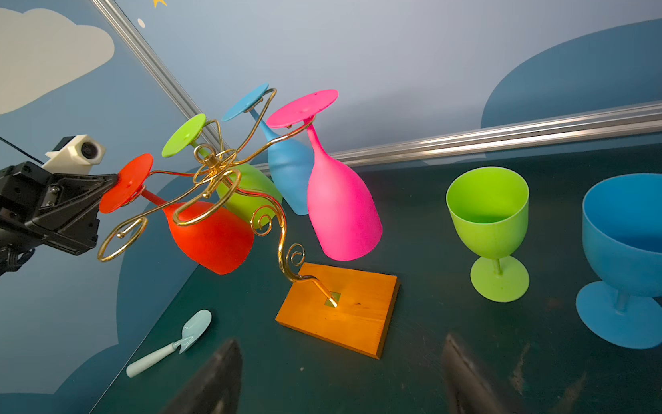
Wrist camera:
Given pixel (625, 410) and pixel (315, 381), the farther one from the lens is pixel (315, 381).
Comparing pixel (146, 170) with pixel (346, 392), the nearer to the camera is pixel (146, 170).
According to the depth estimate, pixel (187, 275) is 85.8cm from the camera.
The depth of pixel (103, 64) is 69.2cm.
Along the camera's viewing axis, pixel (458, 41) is 43.7cm out.
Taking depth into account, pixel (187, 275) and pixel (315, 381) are 60.9cm apart.
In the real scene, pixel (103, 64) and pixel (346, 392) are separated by 90.2cm, point to point.
